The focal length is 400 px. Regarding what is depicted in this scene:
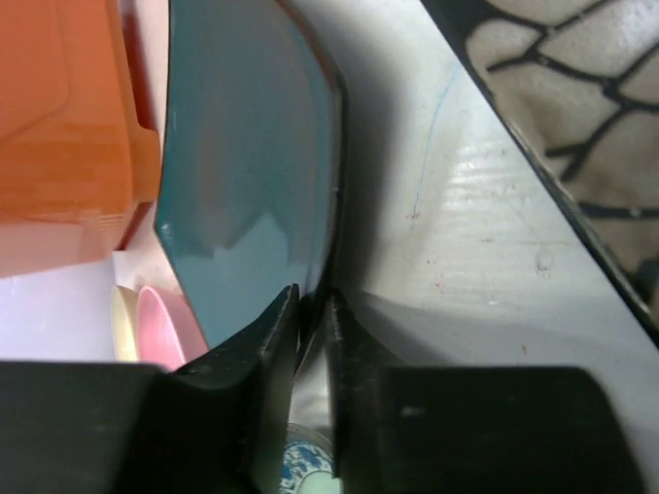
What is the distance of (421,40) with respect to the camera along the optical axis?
110 millimetres

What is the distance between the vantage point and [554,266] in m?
0.09

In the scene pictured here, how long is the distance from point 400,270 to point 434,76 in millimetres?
57

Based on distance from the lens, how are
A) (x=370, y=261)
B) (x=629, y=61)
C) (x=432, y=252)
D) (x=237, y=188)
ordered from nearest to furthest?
1. (x=629, y=61)
2. (x=432, y=252)
3. (x=370, y=261)
4. (x=237, y=188)

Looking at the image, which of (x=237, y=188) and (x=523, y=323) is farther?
(x=237, y=188)

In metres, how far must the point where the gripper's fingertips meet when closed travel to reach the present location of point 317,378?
0.05

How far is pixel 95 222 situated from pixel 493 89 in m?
0.41

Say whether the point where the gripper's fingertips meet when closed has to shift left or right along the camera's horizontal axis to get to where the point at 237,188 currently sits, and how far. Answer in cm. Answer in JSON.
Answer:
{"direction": "left", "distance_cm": 4.1}

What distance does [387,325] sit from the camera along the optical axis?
0.443ft

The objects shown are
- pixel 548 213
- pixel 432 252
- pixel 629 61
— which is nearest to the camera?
pixel 629 61

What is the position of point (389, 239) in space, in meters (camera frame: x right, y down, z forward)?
(0.019, -0.004, 0.129)

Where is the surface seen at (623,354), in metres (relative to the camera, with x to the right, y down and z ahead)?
(0.058, 0.020, 0.078)

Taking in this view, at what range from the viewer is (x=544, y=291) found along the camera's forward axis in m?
0.09

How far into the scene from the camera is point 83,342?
0.71m

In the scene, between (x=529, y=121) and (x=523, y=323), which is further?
(x=523, y=323)

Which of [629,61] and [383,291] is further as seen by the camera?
[383,291]

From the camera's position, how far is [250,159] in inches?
7.52

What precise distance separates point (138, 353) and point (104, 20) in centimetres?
29.9

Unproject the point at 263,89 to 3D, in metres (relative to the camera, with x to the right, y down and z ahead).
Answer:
(-0.028, -0.070, 0.171)

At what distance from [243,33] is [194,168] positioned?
0.10m

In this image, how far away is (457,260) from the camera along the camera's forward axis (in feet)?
0.36

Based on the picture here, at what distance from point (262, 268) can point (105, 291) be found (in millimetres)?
644

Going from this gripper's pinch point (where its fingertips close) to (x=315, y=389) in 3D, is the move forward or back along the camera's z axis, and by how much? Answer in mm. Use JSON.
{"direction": "forward", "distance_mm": 29}

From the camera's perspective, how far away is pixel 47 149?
29.6 centimetres

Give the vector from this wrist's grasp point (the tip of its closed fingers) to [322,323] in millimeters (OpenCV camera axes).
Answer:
(3, 12, 14)

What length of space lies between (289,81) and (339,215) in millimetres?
59

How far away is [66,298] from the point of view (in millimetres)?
687
